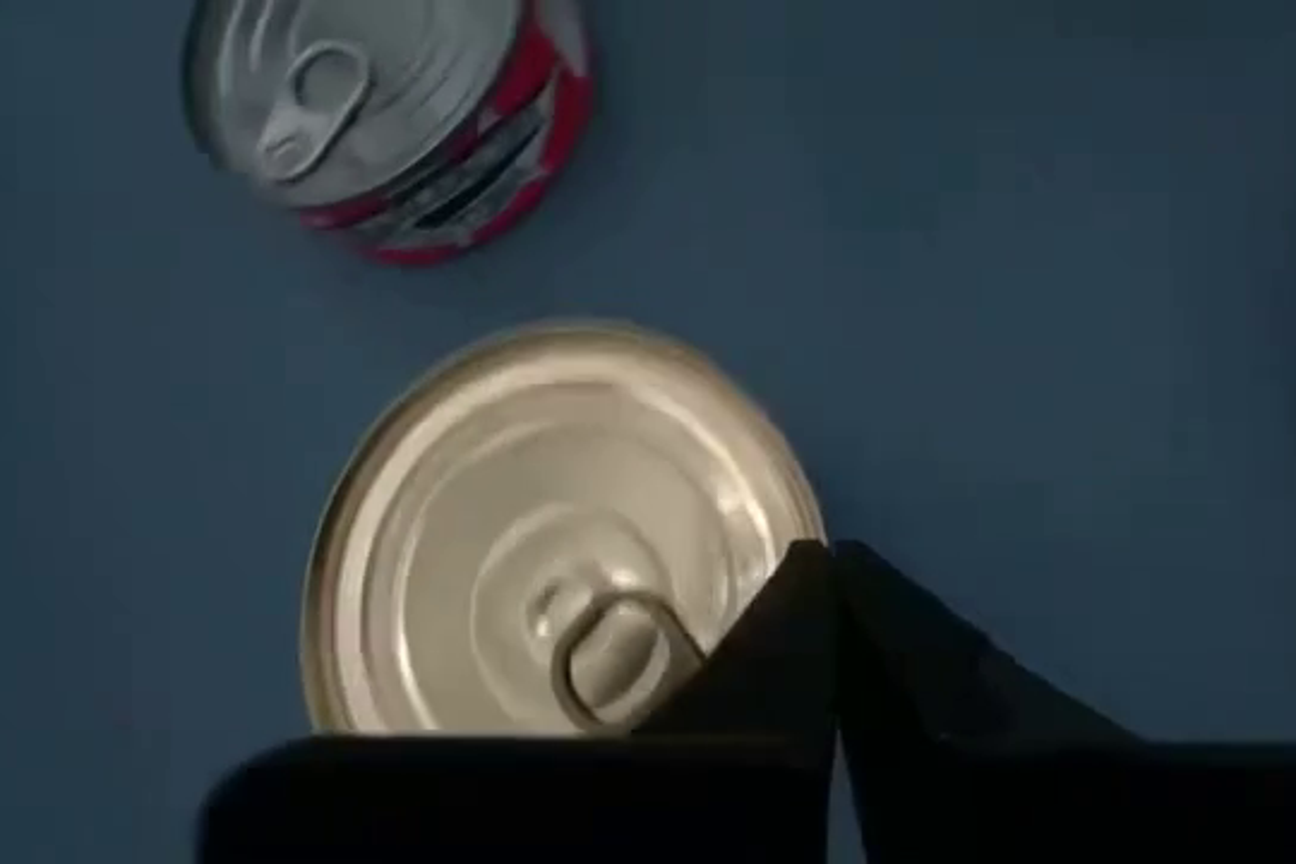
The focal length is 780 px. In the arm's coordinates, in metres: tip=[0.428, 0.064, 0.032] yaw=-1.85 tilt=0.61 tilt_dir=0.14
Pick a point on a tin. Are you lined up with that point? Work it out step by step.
Tin: pixel (572, 505)
Spot straight below the gripper: (867, 572)
Error right in the image ≈ -0.041 m
Error up in the image ≈ 0.010 m
Image right, in the arm's axes = (cos(yaw), sin(yaw)) = (cos(-1.85), sin(-1.85)) = (-0.276, -0.961)
Image up, in the arm's axes = (-sin(yaw), cos(yaw)) = (0.961, -0.276)
Move = error right · image right + error up · image up = -0.041 · (-0.276, -0.961) + 0.010 · (0.961, -0.276) = (0.021, 0.037) m
New position = tip + move = (0.428, 0.064) + (0.021, 0.037) = (0.449, 0.101) m
Length of the move = √(0.021² + 0.037²) = 0.043 m
Lined up (within 0.02 m)? 0.043 ≥ 0.02, so no
